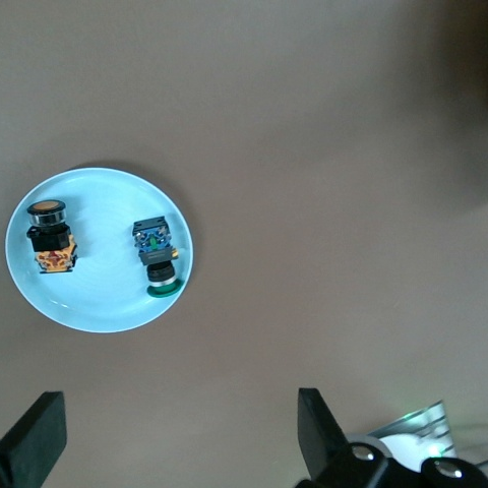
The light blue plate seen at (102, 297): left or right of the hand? Hmm, left.
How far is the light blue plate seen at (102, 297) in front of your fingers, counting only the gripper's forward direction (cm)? It's 27.3 centimeters.
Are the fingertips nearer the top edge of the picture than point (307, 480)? Yes.
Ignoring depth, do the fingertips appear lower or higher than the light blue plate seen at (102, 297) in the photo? The fingertips are lower in the photo.
